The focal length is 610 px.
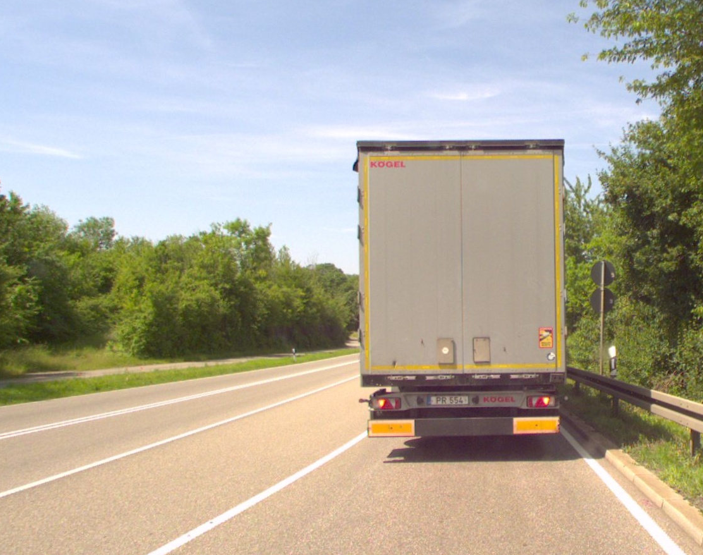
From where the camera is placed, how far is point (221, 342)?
5483 cm

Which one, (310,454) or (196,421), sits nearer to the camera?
(310,454)

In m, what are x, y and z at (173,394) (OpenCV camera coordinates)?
(-5.15, 3.57, 19.94)

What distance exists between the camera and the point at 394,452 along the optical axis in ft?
26.2

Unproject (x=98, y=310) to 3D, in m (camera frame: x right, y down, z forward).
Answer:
(-23.53, 3.53, 66.07)

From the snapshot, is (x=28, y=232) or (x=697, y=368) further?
(x=28, y=232)

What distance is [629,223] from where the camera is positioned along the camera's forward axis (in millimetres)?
14921

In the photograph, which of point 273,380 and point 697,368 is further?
point 273,380

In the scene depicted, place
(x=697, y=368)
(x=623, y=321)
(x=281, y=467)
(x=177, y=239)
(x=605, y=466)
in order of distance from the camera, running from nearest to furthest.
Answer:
(x=605, y=466) → (x=281, y=467) → (x=697, y=368) → (x=623, y=321) → (x=177, y=239)

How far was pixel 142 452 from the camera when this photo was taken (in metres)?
9.21

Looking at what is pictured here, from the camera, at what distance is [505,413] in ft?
27.4

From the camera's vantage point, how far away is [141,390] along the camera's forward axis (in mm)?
21958

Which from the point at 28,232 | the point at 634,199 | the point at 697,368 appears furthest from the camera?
the point at 28,232

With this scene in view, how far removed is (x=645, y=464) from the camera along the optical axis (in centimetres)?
610

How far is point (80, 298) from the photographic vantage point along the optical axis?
187 feet

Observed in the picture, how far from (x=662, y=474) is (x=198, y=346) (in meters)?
48.5

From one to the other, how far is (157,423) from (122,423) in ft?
2.54

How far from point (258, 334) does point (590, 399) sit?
54.8 meters

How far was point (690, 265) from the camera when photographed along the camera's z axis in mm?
13035

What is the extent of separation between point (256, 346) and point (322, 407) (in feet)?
168

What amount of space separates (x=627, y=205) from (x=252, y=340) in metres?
52.4

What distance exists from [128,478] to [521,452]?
15.3ft

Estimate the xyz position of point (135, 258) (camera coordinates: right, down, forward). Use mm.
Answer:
(-24489, -1733, 80715)
